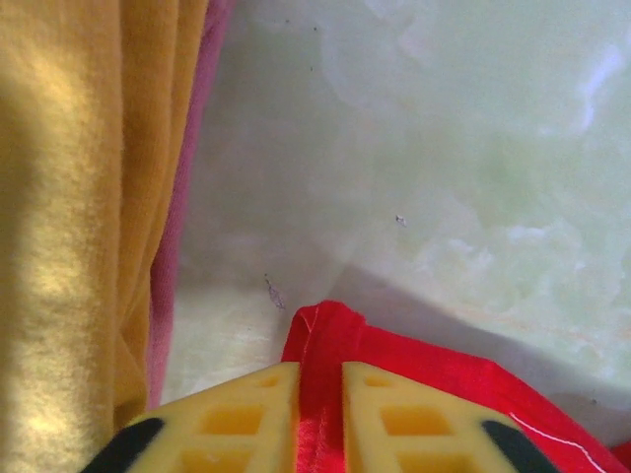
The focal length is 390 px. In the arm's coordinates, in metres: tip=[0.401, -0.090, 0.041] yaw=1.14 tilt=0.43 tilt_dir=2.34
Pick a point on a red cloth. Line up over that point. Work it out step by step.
Red cloth: at (329, 335)
Going straight down, the gripper lands at: (320, 357)
Gap right in the image ≈ 0.004 m
Gap up in the image ≈ 0.004 m
Image right, in the arm's axes = (cos(yaw), sin(yaw)) = (cos(1.14), sin(1.14)) = (0.418, 0.909)
Image up, in the arm's axes = (-sin(yaw), cos(yaw)) = (-0.909, 0.418)
Move = gap right · image right + gap up · image up = 0.004 · (0.418, 0.909) + 0.004 · (-0.909, 0.418) = (-0.002, 0.005) m
Target = tip + move = (0.401, -0.090) + (-0.002, 0.005) = (0.399, -0.085) m
Distance to move = √((-0.002)² + 0.005²) = 0.005 m
Lined up before the move (within 0.02 m)? 0.005 < 0.02, so yes
